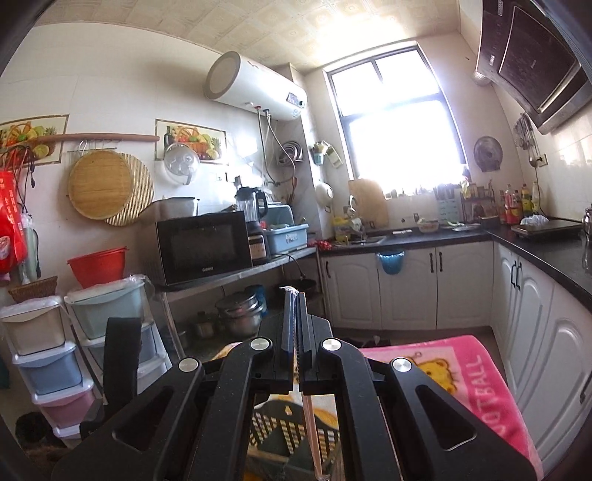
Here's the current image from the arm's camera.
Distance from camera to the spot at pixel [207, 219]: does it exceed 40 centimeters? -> yes
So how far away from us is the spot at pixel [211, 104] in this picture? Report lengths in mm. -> It's 1412 millimeters away.
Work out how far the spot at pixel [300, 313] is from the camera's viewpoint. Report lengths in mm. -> Looks like 103 millimeters.
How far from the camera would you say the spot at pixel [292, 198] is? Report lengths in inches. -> That's 78.9 inches.
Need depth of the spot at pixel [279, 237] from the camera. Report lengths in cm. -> Approximately 143.6 centimeters.
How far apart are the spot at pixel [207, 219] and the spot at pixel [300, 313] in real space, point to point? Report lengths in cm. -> Roughly 87.3 centimeters in a straight line.
